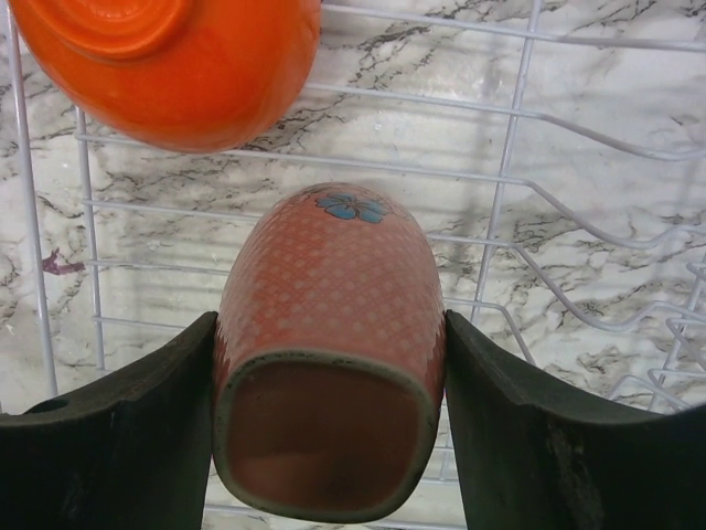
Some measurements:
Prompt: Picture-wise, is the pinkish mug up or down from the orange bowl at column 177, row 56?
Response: down

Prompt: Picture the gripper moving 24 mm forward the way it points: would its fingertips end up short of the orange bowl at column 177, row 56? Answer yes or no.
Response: yes

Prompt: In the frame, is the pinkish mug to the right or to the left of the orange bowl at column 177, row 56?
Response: right

